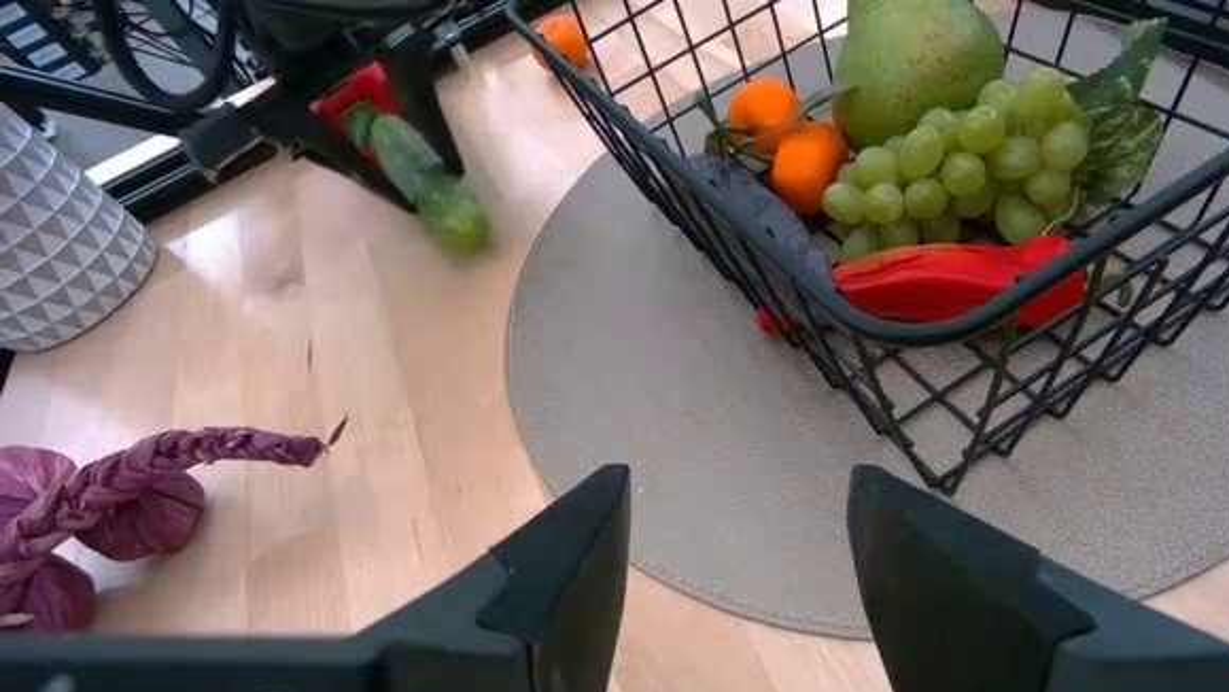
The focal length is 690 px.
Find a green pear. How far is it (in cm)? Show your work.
Location: (913, 52)
Opposite edges: (835, 74), (1002, 74)
Apparent size = 1002 − 835 = 167 px
True size ≈ 7.5 cm
Distance from the camera = focal length × true size / apparent size = 690 × 7.5 / 167 = 31.0 cm
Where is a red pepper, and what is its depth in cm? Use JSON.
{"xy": [958, 277], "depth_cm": 26.2}
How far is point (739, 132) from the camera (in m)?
0.362
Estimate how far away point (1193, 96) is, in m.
0.341
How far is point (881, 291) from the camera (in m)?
0.277
